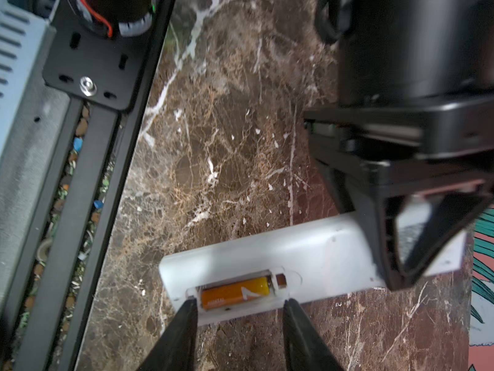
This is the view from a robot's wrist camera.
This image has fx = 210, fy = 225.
<question>Is the remote near 297,253 to the right of the gripper? Reply YES or NO.</question>
<answer>YES</answer>
<question>After the gripper moves 4 centimetres in its pointing direction, are the fingertips short of the point level with the remote near 297,253? Reply YES or NO.</question>
<answer>NO</answer>
<question>What should the robot do to move the remote near 297,253 to where the orange battery near 235,294 is? Give the distances along the camera's left/right, up/down and forward/back. Report lengths in cm.</question>
<answer>3.6 centimetres to the left, then 2.5 centimetres down, then 0.8 centimetres forward</answer>
